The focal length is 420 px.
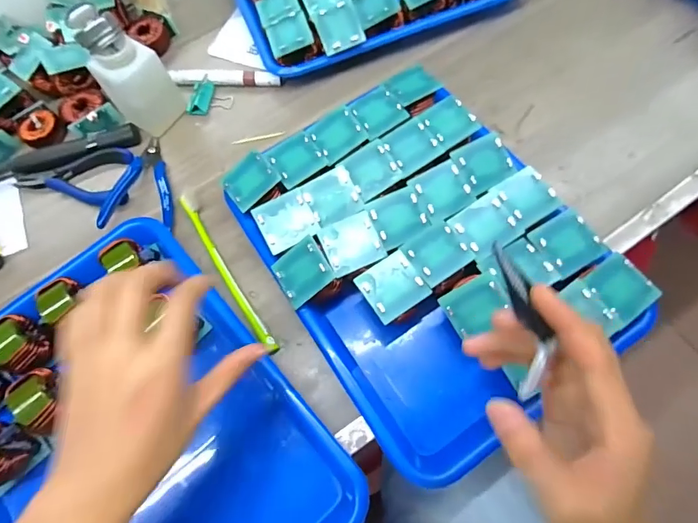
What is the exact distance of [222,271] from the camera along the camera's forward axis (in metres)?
0.39

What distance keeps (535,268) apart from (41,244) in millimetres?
481

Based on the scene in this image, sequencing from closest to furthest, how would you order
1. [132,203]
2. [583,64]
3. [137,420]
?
[137,420], [132,203], [583,64]

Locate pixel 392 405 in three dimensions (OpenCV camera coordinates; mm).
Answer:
(35, 117, 338)

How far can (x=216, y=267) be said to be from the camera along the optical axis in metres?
0.40

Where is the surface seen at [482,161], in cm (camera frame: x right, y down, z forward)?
(11.9, -9.0, 37.2)

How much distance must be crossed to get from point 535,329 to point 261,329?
0.24 meters

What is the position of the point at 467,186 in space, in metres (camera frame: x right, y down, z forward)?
(0.103, -0.065, 0.362)

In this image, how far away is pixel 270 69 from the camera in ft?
1.53

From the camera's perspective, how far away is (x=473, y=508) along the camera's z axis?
366 mm

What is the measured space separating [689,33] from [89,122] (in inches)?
27.30

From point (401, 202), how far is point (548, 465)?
0.23 meters

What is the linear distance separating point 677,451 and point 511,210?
1716mm

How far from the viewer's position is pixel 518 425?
0.622ft

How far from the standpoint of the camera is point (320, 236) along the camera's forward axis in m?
0.35

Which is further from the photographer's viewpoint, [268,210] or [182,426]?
[268,210]

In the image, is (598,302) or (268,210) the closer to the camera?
(598,302)

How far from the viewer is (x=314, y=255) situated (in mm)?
336

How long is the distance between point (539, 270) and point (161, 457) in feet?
0.95

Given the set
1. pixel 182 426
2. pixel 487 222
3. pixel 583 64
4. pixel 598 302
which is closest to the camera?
pixel 182 426

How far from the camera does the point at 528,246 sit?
0.34 metres

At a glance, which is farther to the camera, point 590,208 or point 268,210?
point 590,208

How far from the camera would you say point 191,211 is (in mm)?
416
